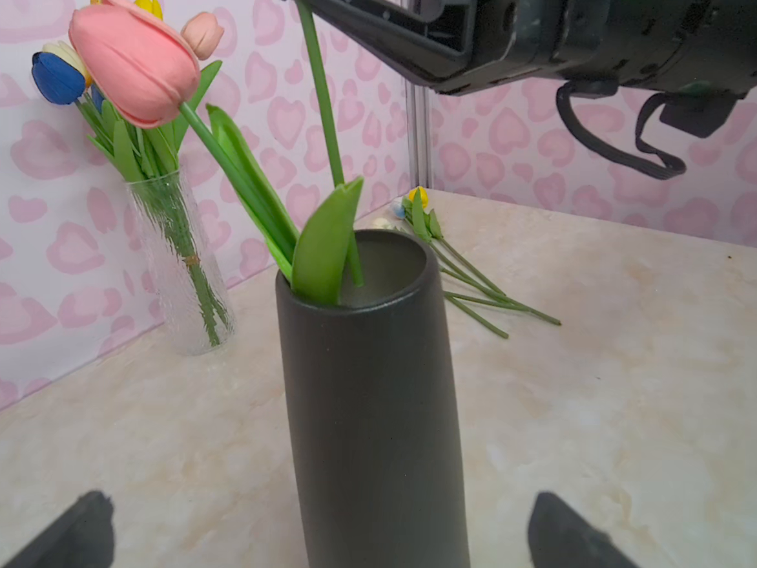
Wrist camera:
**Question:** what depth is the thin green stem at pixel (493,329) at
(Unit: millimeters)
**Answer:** 466 millimeters.

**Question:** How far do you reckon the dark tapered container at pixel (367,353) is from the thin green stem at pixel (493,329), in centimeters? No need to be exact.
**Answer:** 35 centimeters.

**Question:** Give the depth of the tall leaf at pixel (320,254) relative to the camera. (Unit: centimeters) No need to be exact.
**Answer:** 15 centimeters.

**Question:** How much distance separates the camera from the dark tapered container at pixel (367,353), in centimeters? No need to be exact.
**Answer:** 16 centimeters.

